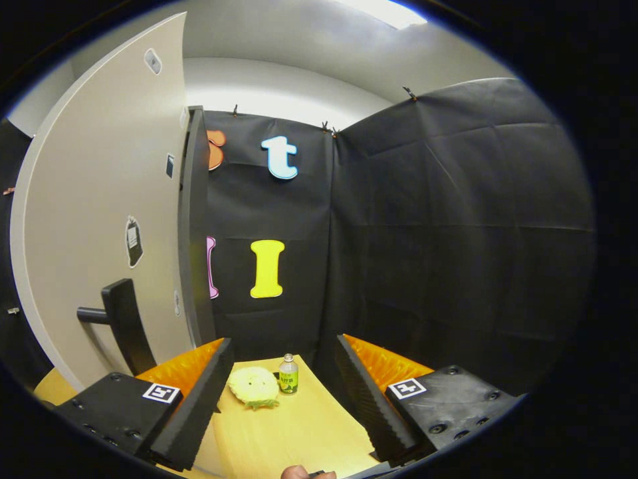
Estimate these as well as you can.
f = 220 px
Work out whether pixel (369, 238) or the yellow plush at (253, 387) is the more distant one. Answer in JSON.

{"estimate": "pixel (369, 238)"}

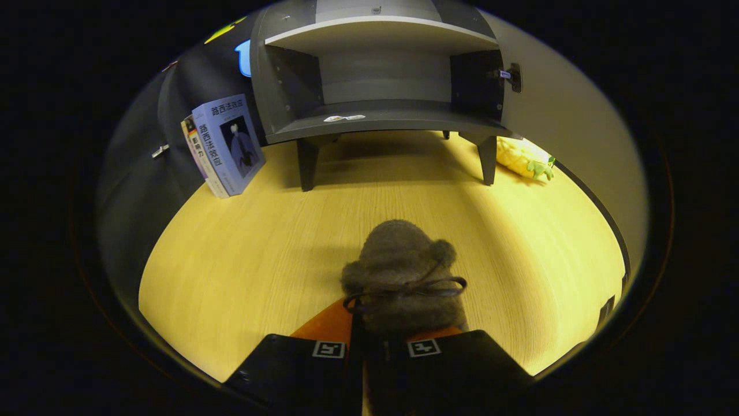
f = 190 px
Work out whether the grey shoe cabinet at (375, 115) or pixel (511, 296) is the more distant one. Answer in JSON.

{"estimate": "grey shoe cabinet at (375, 115)"}

